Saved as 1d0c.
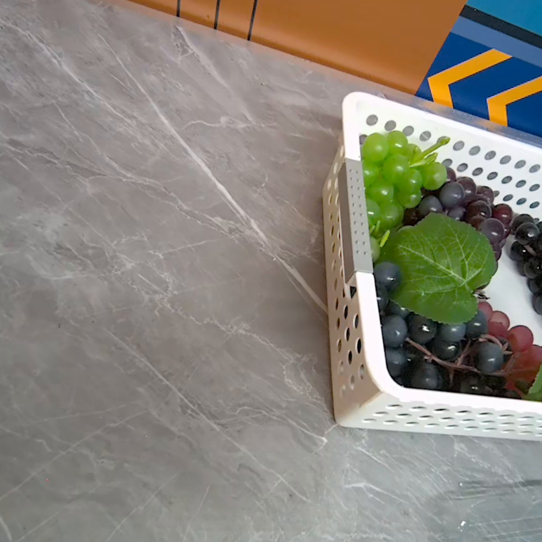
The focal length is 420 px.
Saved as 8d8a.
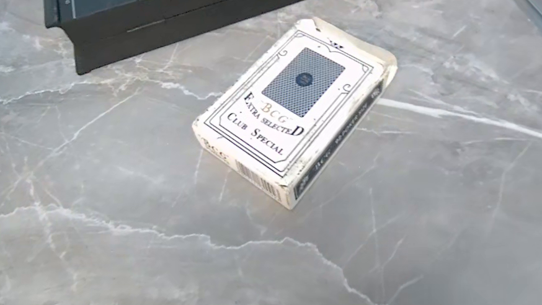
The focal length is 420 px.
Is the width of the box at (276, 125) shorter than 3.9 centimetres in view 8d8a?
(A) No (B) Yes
(A) No
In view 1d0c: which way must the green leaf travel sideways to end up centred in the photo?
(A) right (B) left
(B) left
